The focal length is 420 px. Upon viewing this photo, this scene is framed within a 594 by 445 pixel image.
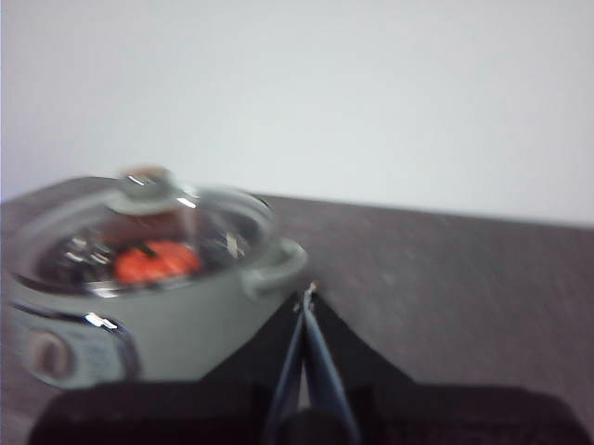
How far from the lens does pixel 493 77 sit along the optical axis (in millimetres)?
671

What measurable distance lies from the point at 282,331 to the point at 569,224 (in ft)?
2.521

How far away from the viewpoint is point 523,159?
0.710 m

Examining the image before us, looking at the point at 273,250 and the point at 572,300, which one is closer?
the point at 273,250

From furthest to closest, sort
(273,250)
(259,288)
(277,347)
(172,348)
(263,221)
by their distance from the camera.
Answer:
(263,221) > (273,250) > (259,288) > (172,348) > (277,347)

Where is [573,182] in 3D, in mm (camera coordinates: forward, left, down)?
(698, -446, -65)

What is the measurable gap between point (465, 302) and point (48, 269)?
46.3 cm

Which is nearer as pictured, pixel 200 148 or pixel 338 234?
pixel 338 234

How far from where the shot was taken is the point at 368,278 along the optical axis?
57.2 cm

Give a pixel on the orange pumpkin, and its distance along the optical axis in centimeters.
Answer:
[156, 262], 40.9 centimeters

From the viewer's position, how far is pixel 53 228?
1.443 ft

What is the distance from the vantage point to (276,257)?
1.283ft

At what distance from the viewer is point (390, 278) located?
0.570m

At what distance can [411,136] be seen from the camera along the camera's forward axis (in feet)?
2.480

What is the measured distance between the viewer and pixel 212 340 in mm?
344

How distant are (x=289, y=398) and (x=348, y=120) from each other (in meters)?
0.723

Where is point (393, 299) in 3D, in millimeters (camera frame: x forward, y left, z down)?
(525, -112, 99)

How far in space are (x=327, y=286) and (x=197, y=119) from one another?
502 millimetres

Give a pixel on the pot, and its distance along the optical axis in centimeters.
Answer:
(138, 315), 31.0 centimeters
